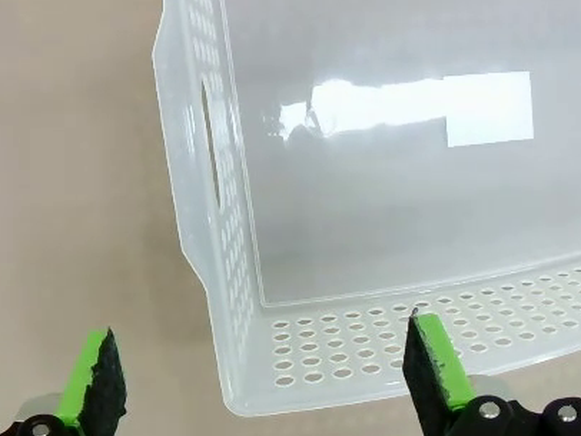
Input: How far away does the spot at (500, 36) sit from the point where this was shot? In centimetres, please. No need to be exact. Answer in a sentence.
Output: Looking through the camera, the spot at (500, 36) is about 24 cm away.
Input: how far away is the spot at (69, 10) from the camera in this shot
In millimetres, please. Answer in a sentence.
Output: The spot at (69, 10) has a depth from the camera of 225 mm.
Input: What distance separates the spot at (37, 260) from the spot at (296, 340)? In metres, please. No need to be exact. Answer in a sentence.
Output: The distance of the spot at (37, 260) from the spot at (296, 340) is about 0.14 m.
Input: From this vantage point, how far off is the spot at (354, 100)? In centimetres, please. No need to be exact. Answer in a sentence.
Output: The spot at (354, 100) appears at a camera distance of 24 cm.
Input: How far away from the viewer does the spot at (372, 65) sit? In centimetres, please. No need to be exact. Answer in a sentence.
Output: The camera is separated from the spot at (372, 65) by 24 cm.
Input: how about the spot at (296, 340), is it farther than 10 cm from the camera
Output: yes
